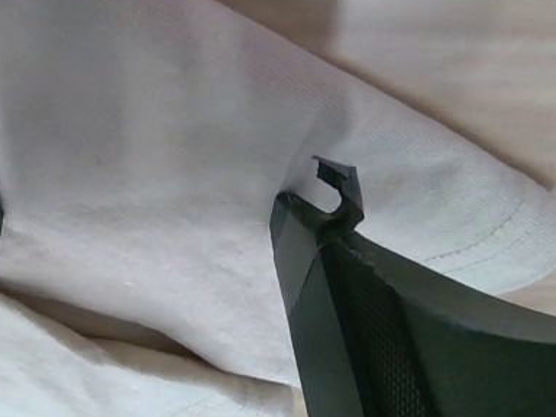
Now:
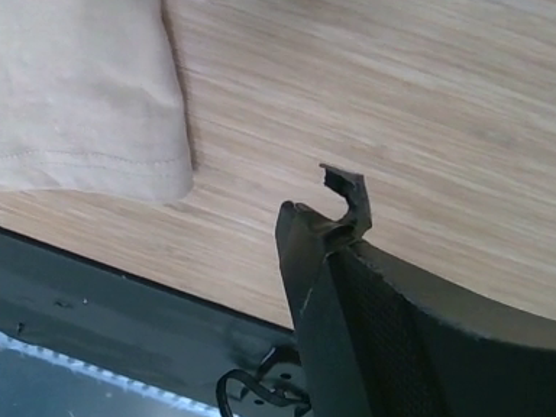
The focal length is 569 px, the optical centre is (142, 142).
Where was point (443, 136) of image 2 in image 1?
hidden
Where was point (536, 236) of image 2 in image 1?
hidden
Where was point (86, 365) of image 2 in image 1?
out of view
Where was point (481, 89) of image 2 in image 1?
hidden
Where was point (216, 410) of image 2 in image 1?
out of view
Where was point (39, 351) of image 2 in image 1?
out of view
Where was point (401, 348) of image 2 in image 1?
on the gripper
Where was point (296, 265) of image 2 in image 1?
on the gripper
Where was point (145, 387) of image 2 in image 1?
out of view
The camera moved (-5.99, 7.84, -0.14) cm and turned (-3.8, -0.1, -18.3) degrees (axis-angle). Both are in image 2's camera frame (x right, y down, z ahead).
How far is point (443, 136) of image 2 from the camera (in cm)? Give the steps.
Match in image 1: hidden, so can't triangulate
Depth by eye: about 20.0 cm
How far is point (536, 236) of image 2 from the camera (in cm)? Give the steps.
Match in image 1: hidden, so can't triangulate
Depth by eye: about 22.0 cm
